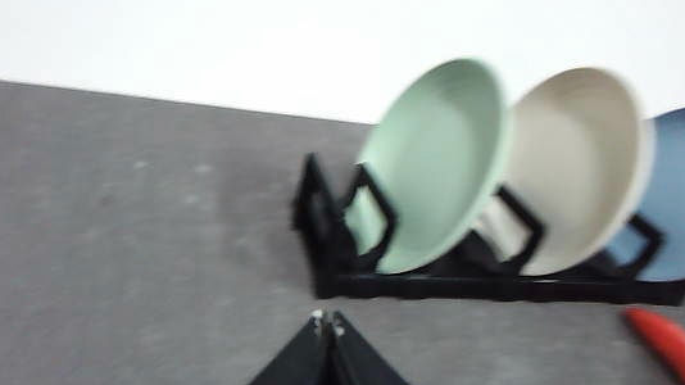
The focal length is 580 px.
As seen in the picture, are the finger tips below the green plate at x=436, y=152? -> Yes.
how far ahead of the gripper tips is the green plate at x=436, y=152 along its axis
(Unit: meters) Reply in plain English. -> The fingertips would draw even with the green plate at x=436, y=152 after a forward move of 0.404 meters.
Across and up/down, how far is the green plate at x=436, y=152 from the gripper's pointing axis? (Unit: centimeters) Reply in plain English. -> In gripper coordinates, pointing the fingers straight at the green plate at x=436, y=152 calls for a shift of 10.0 centimeters right and 6.2 centimeters down.
